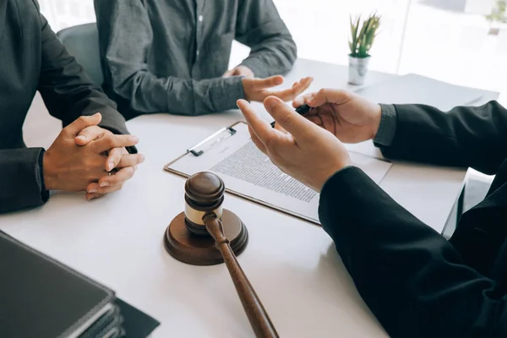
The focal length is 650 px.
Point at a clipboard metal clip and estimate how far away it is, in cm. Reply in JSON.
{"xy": [211, 141], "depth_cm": 103.3}
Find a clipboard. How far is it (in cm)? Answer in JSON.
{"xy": [253, 190], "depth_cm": 90.2}
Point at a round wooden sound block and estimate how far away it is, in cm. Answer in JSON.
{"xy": [204, 243], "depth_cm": 78.7}
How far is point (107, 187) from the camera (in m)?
0.88
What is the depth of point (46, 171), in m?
0.89
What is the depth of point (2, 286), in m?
0.65
